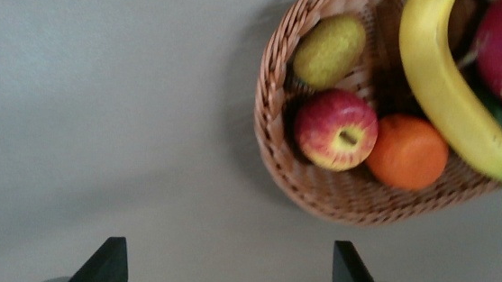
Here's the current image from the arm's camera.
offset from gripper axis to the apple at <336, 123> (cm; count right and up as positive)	7.9, 5.5
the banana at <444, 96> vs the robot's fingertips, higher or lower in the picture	higher
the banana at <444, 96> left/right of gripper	right
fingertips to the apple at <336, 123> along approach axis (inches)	5.1
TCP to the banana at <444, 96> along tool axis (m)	0.135
